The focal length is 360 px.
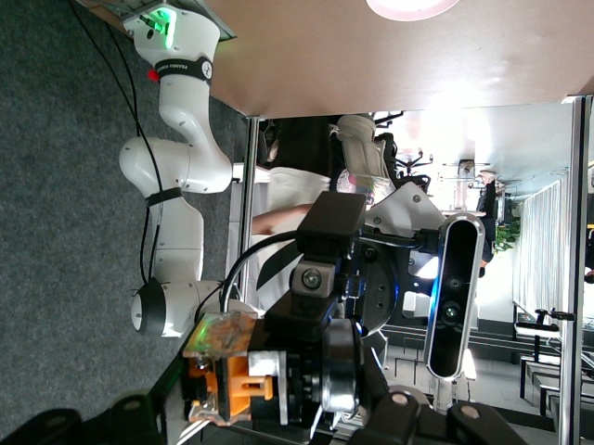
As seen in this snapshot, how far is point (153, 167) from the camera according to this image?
2.194 ft

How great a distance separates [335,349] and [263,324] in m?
0.033

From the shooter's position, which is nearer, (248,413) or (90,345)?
(248,413)

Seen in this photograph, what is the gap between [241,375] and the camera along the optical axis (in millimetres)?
133

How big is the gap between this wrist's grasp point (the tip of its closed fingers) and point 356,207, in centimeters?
10.0

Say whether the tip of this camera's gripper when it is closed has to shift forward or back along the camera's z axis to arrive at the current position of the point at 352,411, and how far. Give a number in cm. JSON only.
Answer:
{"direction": "back", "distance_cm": 2.5}

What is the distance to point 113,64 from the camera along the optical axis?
3.102ft

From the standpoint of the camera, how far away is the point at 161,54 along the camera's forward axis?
0.818 m

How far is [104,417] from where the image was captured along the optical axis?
0.111 m

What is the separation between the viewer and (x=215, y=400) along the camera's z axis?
5.30 inches

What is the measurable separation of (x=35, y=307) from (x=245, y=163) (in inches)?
39.62

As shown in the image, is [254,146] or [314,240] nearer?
[314,240]

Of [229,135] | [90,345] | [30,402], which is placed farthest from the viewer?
[229,135]

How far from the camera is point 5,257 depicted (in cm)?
72.8

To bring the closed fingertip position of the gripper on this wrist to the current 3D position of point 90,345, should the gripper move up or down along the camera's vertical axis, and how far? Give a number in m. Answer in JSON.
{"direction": "down", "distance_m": 0.247}

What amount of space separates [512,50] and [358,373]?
1091 mm

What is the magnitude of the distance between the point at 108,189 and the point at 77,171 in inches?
3.85

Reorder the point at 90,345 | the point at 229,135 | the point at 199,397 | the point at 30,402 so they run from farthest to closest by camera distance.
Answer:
the point at 229,135
the point at 90,345
the point at 30,402
the point at 199,397

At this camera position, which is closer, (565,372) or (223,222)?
(565,372)

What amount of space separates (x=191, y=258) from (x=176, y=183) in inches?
6.22

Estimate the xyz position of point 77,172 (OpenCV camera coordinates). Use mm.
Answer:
(-542, -130, 868)

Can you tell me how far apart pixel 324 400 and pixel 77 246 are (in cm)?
92.7

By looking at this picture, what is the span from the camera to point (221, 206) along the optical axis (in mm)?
1536

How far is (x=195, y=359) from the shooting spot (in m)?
0.140

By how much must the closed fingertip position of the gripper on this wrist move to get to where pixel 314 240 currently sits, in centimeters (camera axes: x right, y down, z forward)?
(1.7, -5.5, 1.9)

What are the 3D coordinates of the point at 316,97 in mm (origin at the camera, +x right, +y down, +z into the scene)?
(62, -476, 1330)

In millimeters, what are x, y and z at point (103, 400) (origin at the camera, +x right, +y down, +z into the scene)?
(-535, 477, 970)
